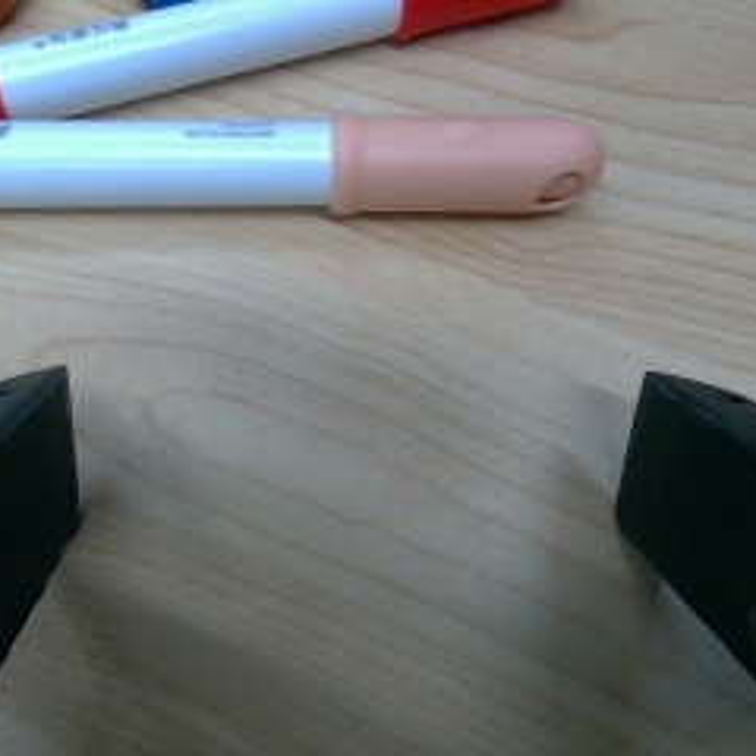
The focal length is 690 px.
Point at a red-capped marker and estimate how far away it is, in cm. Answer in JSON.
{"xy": [61, 74], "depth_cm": 12.8}
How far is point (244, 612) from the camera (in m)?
0.096
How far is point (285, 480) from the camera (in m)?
0.105
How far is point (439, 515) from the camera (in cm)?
10.2
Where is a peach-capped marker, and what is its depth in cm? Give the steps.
Location: (417, 165)
Endpoints: (215, 124), (215, 206)
Size in the image = 206 − 124 = 82 px
Real size ≈ 1.4 cm
Distance from the camera = focal length × real size / size in the image = 690 × 1.4 / 82 = 11.8 cm
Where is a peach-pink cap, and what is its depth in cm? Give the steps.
Location: (505, 165)
Endpoints: (335, 165), (603, 165)
Size in the image = 603 − 335 = 268 px
Real size ≈ 4.6 cm
Distance from the camera = focal length × real size / size in the image = 690 × 4.6 / 268 = 11.8 cm
